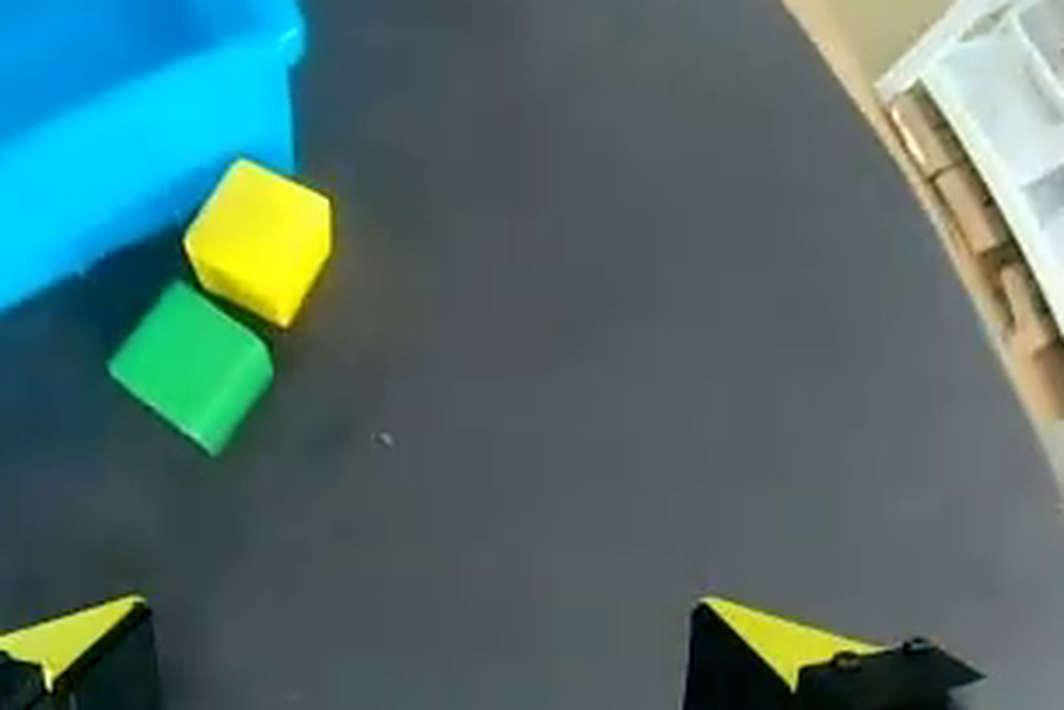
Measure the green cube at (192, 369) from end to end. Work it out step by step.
Physical size: about 3.1 cm
Edge pixels: (159, 414), (233, 316)
Apparent size = sqrt((233 - 159)^2 + (414 - 316)^2) = 123 px
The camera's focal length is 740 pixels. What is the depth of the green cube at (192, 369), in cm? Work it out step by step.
Distance from the camera = focal length * physical size / apparent size = 740 * 3.1 / 123 = 18.7 cm
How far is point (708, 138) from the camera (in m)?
0.242
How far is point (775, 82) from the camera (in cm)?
25.3
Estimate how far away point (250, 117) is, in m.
0.177
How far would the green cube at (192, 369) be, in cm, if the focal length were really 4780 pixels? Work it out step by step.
Distance from the camera = focal length * physical size / apparent size = 4780 * 3.1 / 123 = 120.5 cm
